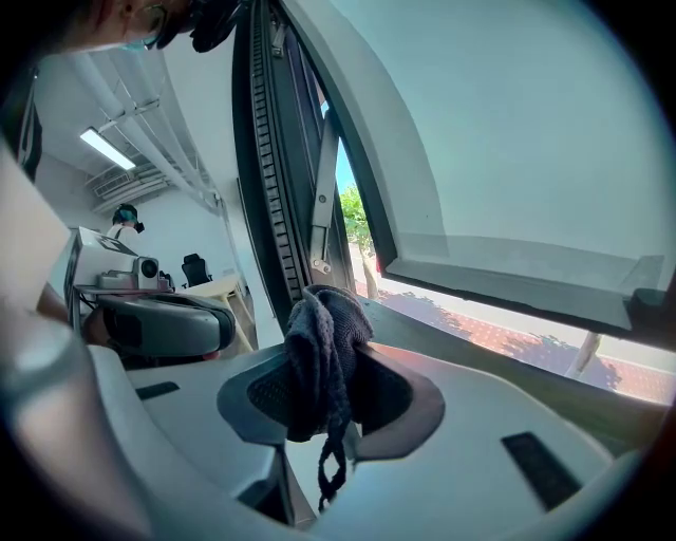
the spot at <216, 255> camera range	299.6 cm
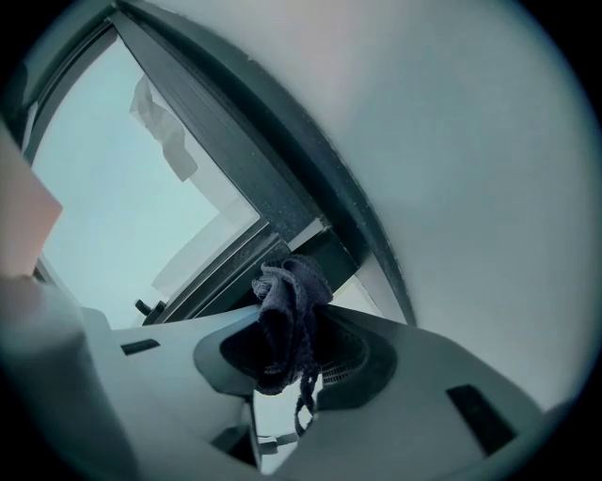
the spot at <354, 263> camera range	14.7 cm
